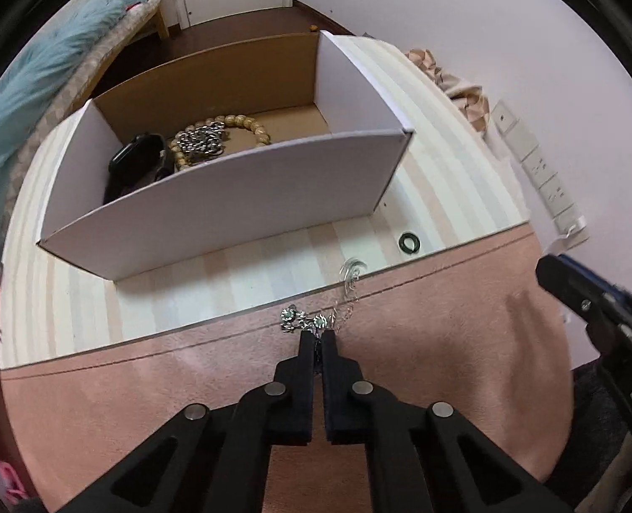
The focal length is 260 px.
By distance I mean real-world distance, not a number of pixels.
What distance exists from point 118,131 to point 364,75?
184 millimetres

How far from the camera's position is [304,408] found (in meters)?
0.071

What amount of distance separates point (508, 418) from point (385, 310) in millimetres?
127

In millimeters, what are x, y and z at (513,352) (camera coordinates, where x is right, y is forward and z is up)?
(138, 131, -64)

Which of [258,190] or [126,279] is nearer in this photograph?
[258,190]

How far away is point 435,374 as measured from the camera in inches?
4.94

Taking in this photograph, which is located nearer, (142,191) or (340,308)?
(142,191)

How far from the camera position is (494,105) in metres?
0.516

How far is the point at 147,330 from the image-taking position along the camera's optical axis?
0.124 m

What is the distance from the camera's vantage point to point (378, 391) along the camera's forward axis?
0.244 feet

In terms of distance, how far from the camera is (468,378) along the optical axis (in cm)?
12.5

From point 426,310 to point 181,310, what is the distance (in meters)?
0.142

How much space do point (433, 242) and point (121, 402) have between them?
0.740ft

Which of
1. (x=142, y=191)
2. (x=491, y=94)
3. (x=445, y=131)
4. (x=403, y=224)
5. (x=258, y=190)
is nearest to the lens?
(x=142, y=191)

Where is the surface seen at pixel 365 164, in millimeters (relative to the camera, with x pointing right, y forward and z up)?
(21, 106, 40)

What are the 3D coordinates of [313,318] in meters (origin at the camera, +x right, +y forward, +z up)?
(-0.001, 0.134, -0.033)

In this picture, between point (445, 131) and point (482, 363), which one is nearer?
point (482, 363)

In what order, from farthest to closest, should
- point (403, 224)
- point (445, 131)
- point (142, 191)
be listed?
1. point (445, 131)
2. point (403, 224)
3. point (142, 191)

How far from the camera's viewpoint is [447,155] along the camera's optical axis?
0.185 m

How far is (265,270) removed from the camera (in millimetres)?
142

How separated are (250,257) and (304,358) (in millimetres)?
70

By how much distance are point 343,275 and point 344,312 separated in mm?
21

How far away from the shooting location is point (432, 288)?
144 millimetres
